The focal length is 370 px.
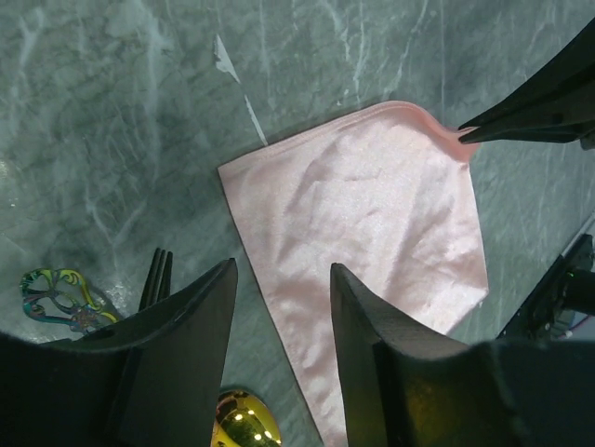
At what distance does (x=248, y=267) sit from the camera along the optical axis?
0.247 metres

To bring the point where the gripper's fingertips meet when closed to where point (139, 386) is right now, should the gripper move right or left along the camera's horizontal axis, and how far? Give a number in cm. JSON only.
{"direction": "left", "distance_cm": 2.0}

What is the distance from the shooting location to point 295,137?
0.250 metres

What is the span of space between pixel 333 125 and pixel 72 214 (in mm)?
177

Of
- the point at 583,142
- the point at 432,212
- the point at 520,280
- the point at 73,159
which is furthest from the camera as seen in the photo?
the point at 520,280

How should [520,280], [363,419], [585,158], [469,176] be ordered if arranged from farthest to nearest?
[585,158], [520,280], [469,176], [363,419]

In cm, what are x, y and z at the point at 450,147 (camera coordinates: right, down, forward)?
(14.6, -7.4, 34.3)

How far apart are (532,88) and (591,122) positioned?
0.157 ft

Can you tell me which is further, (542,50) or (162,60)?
(542,50)

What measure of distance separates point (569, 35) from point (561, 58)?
12.90 inches

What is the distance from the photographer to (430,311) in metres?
0.371

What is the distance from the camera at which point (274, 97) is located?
237 millimetres

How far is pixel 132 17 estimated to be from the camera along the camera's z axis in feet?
0.606

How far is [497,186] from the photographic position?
0.410m

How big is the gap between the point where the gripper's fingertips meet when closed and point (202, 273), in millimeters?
95

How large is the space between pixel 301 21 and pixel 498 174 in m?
0.291

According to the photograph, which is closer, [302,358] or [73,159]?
[73,159]

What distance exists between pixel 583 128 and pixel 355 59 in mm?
164

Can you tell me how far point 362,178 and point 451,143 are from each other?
113 mm

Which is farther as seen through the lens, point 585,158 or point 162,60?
point 585,158

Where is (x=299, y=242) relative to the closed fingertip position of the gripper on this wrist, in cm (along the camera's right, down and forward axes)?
(0.8, -0.6, 11.6)

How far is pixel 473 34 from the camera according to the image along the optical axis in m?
0.344

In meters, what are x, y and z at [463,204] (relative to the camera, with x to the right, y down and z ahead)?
(0.170, -0.022, 0.369)

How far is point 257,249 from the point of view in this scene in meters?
0.247

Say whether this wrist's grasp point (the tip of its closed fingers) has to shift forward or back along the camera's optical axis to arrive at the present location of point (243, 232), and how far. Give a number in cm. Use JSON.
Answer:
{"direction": "forward", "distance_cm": 8.9}

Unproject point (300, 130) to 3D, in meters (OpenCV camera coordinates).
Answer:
(0.003, -0.066, 0.252)

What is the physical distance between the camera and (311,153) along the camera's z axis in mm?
260
